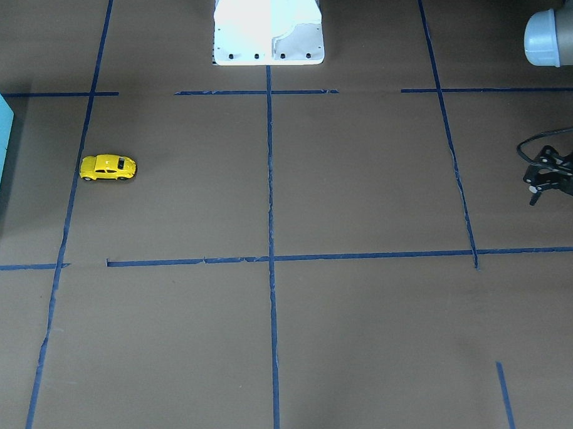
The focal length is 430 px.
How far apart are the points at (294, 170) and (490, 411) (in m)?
0.57
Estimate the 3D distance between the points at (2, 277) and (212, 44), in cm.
66.1
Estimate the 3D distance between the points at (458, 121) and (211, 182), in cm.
56.7
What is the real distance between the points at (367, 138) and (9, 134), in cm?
75.7
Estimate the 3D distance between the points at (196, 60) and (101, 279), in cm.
53.8
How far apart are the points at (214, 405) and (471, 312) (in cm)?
48.9
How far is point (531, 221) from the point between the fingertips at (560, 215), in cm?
22.8
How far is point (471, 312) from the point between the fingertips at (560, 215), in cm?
24.3
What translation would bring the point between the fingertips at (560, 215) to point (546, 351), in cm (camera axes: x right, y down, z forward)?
4.3, 24.7, 11.2
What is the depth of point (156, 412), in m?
0.72
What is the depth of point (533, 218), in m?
0.89
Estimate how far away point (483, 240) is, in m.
0.88
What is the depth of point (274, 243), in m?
0.84
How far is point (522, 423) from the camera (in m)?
0.73
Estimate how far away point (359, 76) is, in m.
1.02
